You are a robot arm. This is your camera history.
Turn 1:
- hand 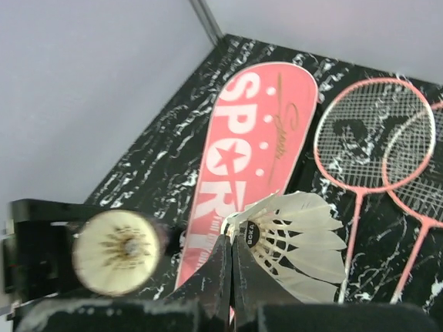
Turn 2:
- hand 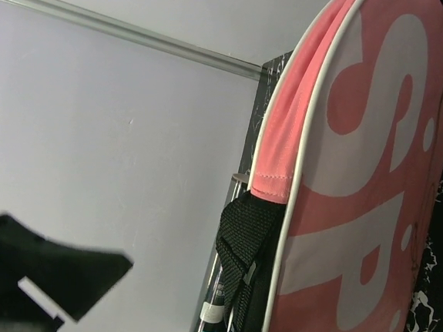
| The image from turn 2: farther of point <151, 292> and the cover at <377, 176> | Point <151, 292>. |
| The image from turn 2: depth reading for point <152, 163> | 75.5 centimeters. |
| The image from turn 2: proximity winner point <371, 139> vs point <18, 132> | Point <371, 139>. |
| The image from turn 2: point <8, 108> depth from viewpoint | 65.1 centimeters. |
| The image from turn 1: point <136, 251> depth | 25.0 centimeters. |
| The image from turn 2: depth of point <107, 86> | 69.2 centimeters. |
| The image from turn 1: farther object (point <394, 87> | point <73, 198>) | Point <73, 198>. |
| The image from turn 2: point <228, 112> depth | 77.9 centimeters. |
